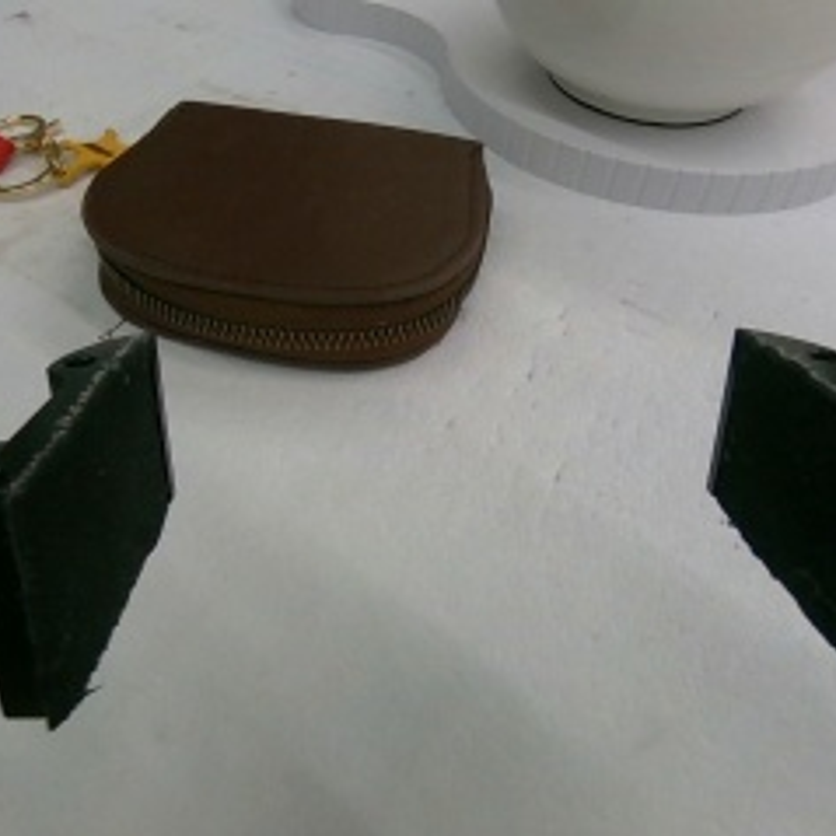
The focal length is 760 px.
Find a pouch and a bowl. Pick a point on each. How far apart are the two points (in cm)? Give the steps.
Pouch: at (292, 229), depth ≈ 19.2 cm
Bowl: at (666, 61), depth ≈ 22.5 cm
Difference across the image ≈ 12.2 cm
Depth difference = 22.5 − 19.2 = 3.3 cm
Total distance = √(difference across the image² + depth difference²) = √(12.2² + 3.3²) = 12.6 cm
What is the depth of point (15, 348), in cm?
20.0
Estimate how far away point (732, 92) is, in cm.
23.5
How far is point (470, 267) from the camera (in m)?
0.191
